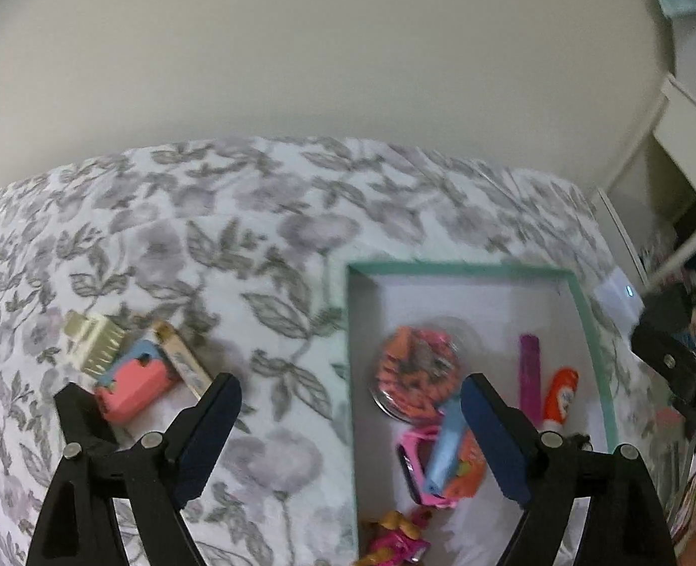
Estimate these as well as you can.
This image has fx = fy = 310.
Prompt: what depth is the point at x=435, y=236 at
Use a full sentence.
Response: The point at x=435, y=236 appears at a camera distance of 286mm.

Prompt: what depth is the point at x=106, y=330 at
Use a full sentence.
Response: The point at x=106, y=330 appears at a camera distance of 184mm.

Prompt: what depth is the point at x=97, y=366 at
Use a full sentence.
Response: The point at x=97, y=366 appears at a camera distance of 178mm.

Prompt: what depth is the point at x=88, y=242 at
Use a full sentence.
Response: The point at x=88, y=242 appears at a camera distance of 253mm.

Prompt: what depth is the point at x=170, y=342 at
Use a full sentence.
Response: The point at x=170, y=342 appears at a camera distance of 193mm.

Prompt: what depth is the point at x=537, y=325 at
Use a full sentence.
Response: The point at x=537, y=325 appears at a camera distance of 243mm.

